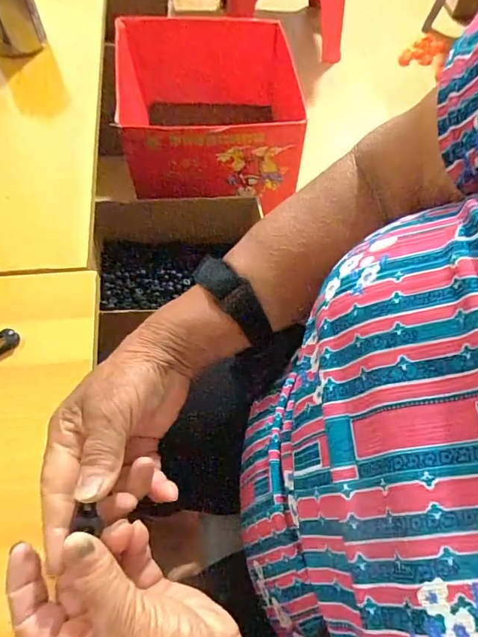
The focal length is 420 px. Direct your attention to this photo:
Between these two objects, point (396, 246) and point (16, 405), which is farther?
point (16, 405)

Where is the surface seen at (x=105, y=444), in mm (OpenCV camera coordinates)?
(-79, 76, 250)

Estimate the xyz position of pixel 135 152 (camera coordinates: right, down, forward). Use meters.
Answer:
(-0.188, -0.303, 0.819)

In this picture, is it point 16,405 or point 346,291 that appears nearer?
point 346,291

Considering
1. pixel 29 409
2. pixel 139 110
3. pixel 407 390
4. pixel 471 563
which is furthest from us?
pixel 139 110

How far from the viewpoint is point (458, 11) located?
68.39 inches

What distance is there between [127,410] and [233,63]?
3.650 feet

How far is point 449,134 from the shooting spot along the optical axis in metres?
0.210

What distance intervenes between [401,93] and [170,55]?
3.176ft

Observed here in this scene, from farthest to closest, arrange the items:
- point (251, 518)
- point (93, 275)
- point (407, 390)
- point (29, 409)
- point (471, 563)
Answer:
1. point (93, 275)
2. point (29, 409)
3. point (251, 518)
4. point (407, 390)
5. point (471, 563)

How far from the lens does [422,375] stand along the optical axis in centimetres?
16.9

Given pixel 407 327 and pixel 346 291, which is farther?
pixel 346 291

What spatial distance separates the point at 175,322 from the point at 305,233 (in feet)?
0.356

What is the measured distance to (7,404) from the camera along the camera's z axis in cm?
37.6

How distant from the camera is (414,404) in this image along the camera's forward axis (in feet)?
0.548

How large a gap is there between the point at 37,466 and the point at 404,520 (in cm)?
31.0

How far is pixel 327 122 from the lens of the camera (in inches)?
61.02

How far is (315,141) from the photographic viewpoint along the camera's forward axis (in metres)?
1.557

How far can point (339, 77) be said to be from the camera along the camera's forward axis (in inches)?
60.57

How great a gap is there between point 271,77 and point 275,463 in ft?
3.836

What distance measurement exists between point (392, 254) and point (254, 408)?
0.179 metres

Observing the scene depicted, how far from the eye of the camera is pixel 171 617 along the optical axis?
21.7 centimetres

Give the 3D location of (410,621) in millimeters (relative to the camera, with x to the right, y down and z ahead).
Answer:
(66, 117, 147)
